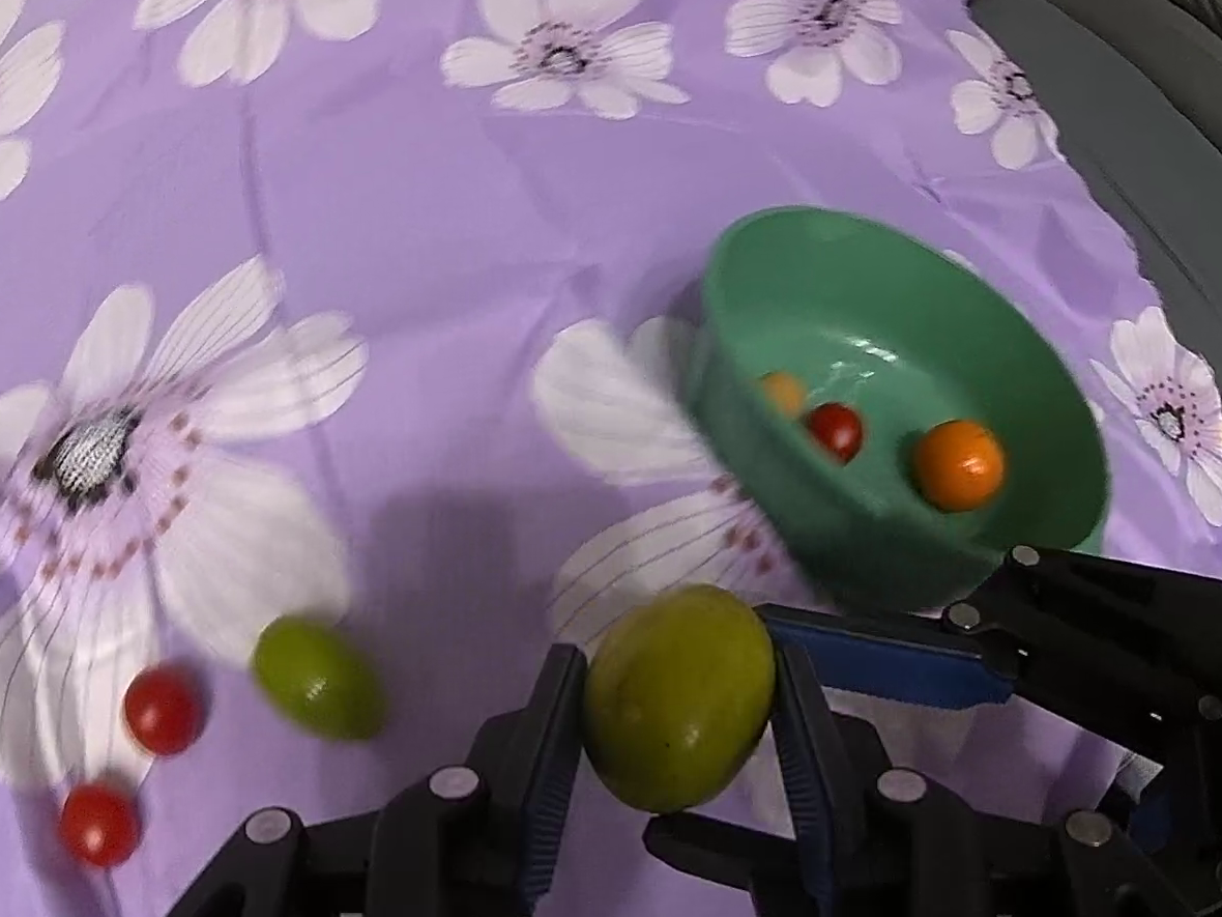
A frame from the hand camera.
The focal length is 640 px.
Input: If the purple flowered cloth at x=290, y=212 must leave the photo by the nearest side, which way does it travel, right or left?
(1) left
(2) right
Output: 1
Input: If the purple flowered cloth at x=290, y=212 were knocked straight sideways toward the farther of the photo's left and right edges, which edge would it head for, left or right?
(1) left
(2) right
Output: 2
